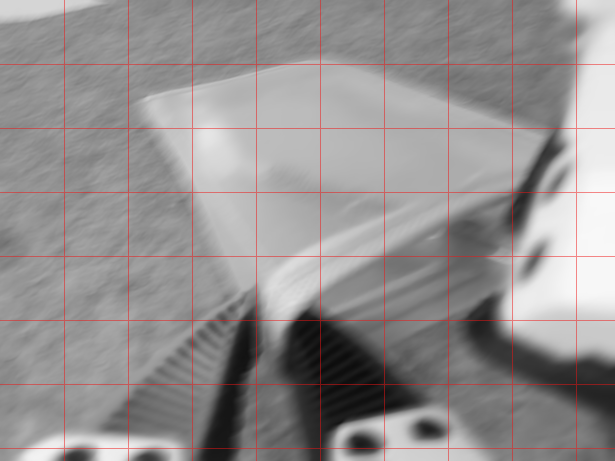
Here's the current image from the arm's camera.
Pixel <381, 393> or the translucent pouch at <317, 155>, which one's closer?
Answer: Pixel <381, 393>
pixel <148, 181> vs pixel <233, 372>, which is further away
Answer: Pixel <148, 181>
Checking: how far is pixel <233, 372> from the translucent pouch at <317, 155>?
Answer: Approximately 149 millimetres
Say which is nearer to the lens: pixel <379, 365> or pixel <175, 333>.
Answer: Pixel <379, 365>
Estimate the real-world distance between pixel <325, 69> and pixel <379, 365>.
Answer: Approximately 233 millimetres
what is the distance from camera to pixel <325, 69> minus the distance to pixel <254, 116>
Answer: Approximately 38 millimetres
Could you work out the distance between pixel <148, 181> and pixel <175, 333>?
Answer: Approximately 89 millimetres
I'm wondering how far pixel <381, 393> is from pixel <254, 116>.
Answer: Approximately 192 millimetres
